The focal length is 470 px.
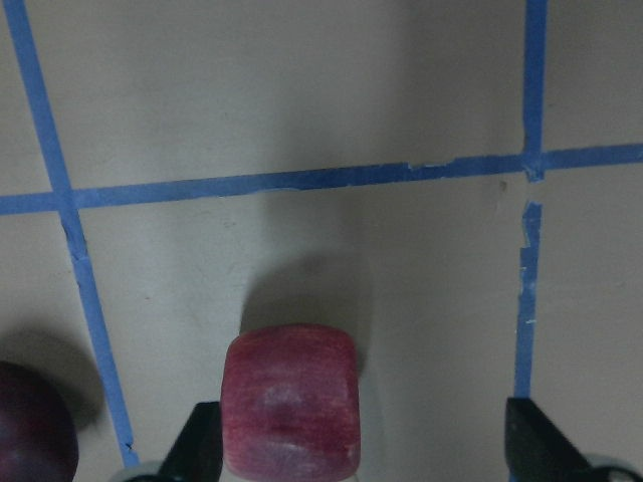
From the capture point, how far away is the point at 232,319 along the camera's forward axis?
25.9 cm

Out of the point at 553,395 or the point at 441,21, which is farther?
the point at 553,395

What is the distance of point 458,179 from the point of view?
0.774 feet

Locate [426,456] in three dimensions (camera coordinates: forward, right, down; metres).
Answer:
(0.292, 0.064, 0.134)

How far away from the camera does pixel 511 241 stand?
24.7 centimetres

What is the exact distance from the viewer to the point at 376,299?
25.7 cm

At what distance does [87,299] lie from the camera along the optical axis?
0.831ft

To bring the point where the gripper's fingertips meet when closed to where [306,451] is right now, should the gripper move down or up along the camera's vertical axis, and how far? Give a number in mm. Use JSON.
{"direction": "down", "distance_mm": 34}

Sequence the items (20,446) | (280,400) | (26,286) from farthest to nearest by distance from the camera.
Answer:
1. (26,286)
2. (20,446)
3. (280,400)

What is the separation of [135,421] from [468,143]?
247 millimetres

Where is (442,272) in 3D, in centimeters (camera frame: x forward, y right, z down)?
(25.2, 6.4, 1.6)

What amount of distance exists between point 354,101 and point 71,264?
169 mm

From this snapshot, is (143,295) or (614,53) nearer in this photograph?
(614,53)

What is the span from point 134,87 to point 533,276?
226 millimetres

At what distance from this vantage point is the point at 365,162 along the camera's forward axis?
9.14 inches

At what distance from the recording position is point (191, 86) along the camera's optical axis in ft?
0.719

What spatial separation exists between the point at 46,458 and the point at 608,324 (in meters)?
0.311

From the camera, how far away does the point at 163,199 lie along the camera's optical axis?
0.774 ft

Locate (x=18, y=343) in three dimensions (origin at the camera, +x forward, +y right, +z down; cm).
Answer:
(26.2, -17.2, 5.7)

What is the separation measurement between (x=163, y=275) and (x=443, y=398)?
0.579ft

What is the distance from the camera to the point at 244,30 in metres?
0.212

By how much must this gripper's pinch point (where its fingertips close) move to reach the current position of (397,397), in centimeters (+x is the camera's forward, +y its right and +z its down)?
(11.7, 3.1, 3.4)

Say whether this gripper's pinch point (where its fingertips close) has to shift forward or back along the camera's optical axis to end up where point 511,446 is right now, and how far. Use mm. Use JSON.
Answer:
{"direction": "back", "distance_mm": 20}

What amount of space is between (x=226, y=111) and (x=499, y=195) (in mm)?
143

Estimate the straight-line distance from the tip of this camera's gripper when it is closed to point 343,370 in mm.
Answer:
54

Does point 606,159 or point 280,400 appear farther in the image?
point 606,159

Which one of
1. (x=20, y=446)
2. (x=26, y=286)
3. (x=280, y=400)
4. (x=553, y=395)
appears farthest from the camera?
(x=553, y=395)
